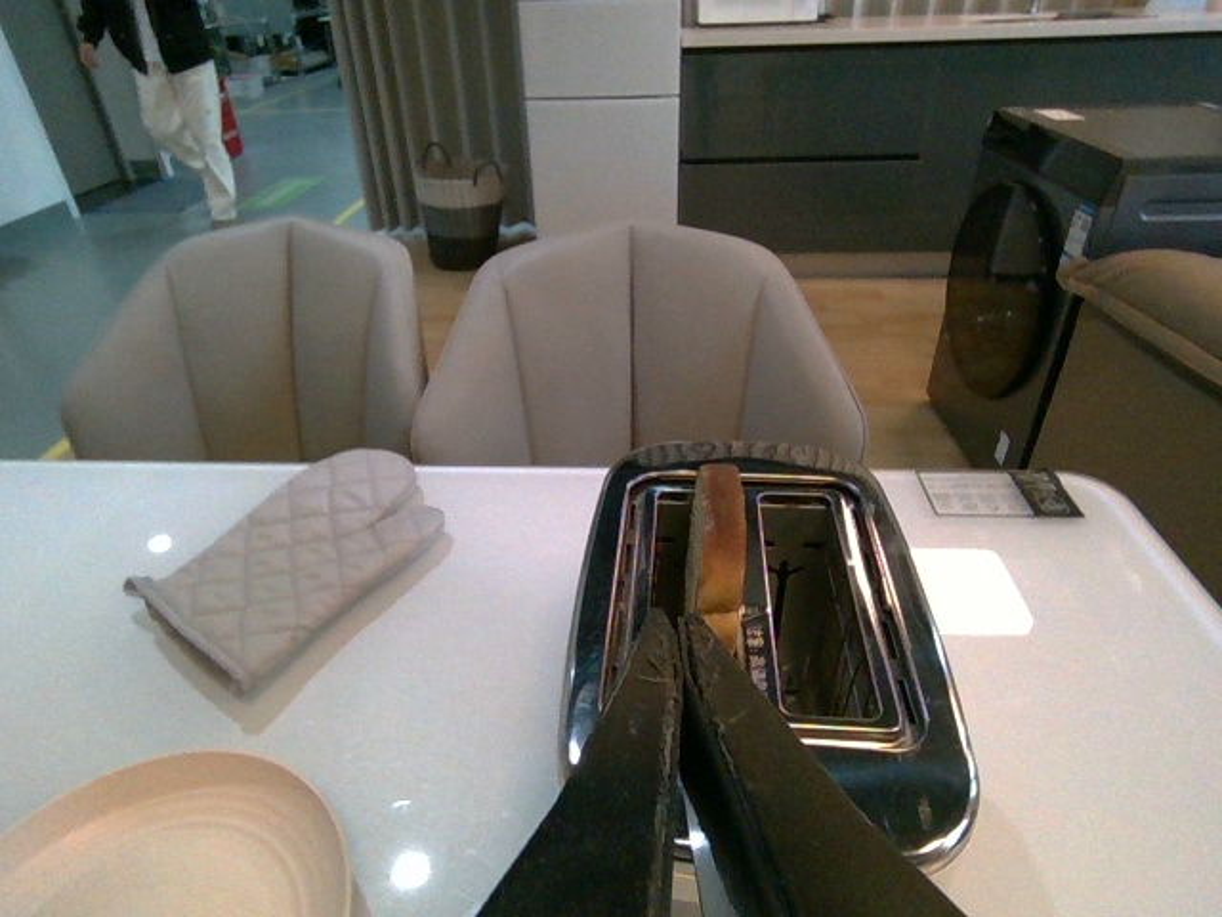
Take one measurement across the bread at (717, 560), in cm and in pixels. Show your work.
Actual size ≈ 2.3 cm
Endpoints: (690, 559), (745, 562)
Apparent size = sqrt((745 - 690)^2 + (562 - 559)^2) = 55 px
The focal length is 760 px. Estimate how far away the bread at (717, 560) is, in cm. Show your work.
Depth = focal length * actual size / apparent size = 760 * 2.3 / 55 = 31.8 cm
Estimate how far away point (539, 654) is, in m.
0.57
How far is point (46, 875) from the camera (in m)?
0.41
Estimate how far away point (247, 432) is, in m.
1.01
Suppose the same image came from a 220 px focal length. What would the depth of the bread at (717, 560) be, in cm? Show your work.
Depth = focal length * actual size / apparent size = 220 * 2.3 / 55 = 9.2 cm
